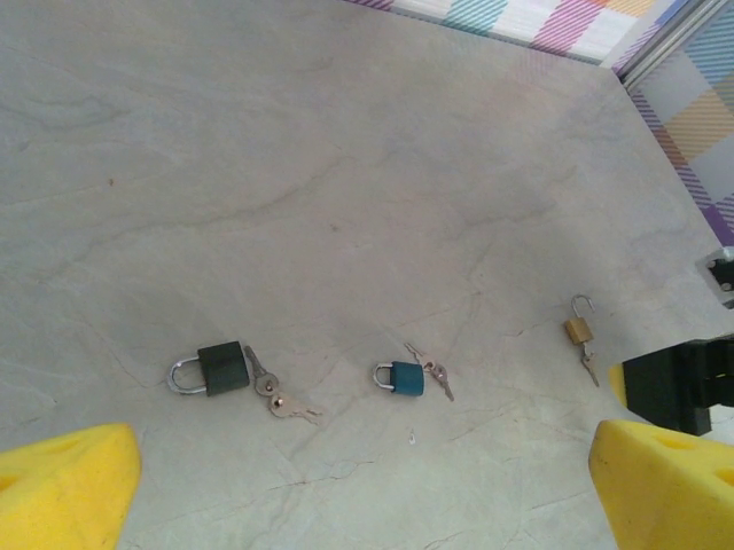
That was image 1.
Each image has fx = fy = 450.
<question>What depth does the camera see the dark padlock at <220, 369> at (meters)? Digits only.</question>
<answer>0.297</answer>
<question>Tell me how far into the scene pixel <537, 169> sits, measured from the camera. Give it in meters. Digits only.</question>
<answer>0.568</answer>
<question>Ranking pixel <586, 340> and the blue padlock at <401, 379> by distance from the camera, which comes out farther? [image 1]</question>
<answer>pixel <586, 340></answer>
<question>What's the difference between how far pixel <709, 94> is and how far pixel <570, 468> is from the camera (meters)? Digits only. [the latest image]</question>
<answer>0.370</answer>
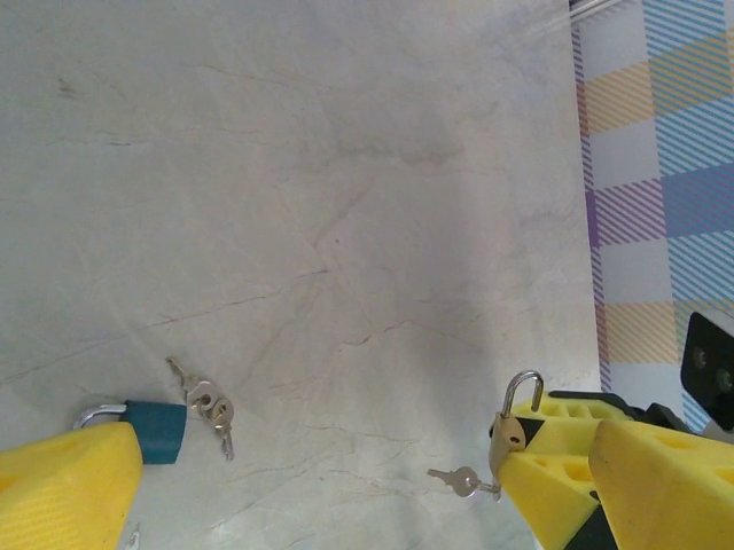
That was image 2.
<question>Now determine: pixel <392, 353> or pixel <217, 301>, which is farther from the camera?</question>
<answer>pixel <392, 353></answer>
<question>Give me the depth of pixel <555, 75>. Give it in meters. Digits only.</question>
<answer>0.581</answer>
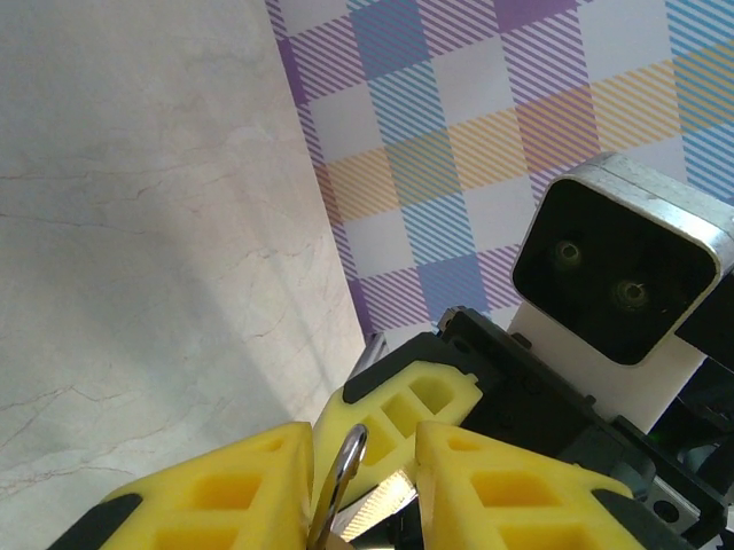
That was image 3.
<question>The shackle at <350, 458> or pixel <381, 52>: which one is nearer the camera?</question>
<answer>shackle at <350, 458></answer>
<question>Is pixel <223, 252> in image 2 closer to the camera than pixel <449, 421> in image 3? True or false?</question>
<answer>false</answer>
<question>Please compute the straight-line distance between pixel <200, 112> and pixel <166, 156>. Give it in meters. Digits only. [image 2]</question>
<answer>0.031</answer>
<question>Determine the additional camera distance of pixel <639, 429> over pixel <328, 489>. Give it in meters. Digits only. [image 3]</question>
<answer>0.042</answer>
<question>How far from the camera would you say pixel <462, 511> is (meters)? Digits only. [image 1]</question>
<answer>0.327</answer>
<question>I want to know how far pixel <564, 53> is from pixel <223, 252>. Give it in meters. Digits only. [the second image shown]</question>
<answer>0.601</answer>
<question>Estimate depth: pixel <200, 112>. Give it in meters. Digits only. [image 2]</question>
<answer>0.222</answer>
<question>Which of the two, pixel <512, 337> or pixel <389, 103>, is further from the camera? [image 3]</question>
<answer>pixel <389, 103></answer>
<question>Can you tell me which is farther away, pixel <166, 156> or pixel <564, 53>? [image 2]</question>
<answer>pixel <564, 53></answer>
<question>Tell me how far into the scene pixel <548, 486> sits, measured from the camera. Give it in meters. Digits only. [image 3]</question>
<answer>0.066</answer>
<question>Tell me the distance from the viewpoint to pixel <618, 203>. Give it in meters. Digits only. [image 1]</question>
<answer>0.604</answer>
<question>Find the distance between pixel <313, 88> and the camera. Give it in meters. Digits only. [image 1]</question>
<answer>0.479</answer>
